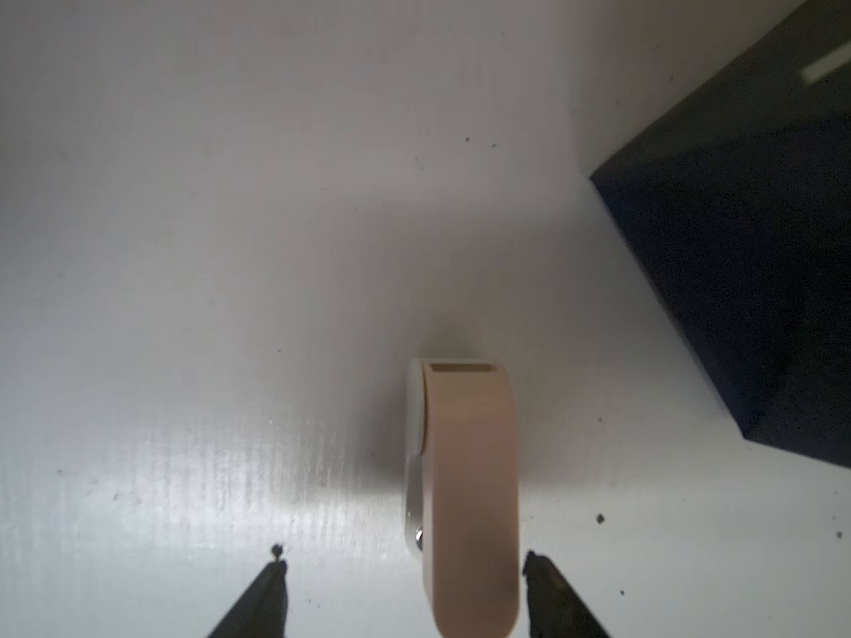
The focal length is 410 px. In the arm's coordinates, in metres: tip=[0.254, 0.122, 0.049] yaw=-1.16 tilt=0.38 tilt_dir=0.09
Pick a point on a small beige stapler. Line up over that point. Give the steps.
Small beige stapler: at (468, 501)
Spot straight below the gripper: (387, 498)
Error right in the image ≈ 0.015 m
Error up in the image ≈ 0.017 m
Image right, in the arm's axes = (cos(yaw), sin(yaw)) = (cos(-1.16), sin(-1.16)) = (0.399, -0.917)
Image up, in the arm's axes = (-sin(yaw), cos(yaw)) = (0.917, 0.399)
Move = error right · image right + error up · image up = 0.015 · (0.399, -0.917) + 0.017 · (0.917, 0.399) = (0.022, -0.007) m
Target = tip + move = (0.254, 0.122) + (0.022, -0.007) = (0.276, 0.115) m
Distance to move = √(0.022² + (-0.007)²) = 0.023 m
Lined up already (within 0.02 m)? 0.023 ≥ 0.02, so no
